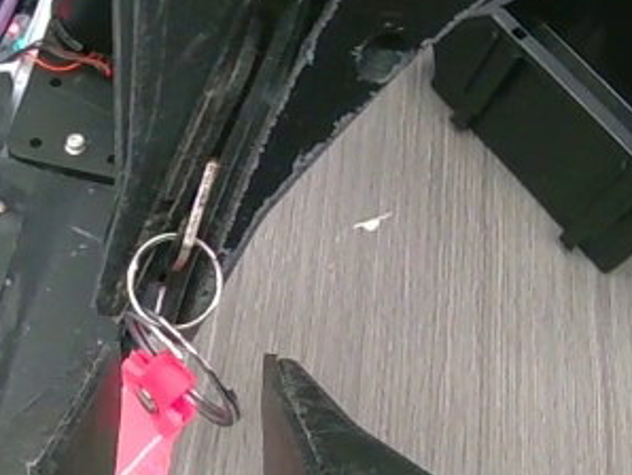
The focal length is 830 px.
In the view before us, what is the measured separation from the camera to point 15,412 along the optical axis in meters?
0.35

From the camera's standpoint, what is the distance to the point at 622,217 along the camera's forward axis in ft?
1.41

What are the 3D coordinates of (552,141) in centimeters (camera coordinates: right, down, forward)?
(11.8, -4.8, 44.2)

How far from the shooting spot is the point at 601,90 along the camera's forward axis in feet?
1.73

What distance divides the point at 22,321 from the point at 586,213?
284 millimetres

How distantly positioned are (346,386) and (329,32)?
29.1 cm

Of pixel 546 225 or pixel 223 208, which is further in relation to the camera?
pixel 546 225

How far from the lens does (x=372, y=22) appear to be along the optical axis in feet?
0.40

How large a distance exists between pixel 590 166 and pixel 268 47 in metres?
0.33

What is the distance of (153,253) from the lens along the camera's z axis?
153 mm

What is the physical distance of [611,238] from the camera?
44.4 cm

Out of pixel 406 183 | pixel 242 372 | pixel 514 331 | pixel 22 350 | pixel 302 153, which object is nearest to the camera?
pixel 302 153

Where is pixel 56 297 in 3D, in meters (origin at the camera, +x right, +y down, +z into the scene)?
(-0.122, 0.028, 0.379)

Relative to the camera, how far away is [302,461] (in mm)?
94

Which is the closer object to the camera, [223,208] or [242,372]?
[223,208]

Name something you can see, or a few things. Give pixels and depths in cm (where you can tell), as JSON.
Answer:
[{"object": "metal split ring", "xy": [168, 285]}, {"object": "pink-red keyring tag", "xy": [151, 412]}, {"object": "key", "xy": [200, 206], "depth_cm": 14.5}]

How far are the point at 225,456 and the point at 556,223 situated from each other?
226 millimetres

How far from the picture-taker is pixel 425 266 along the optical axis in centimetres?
43.9
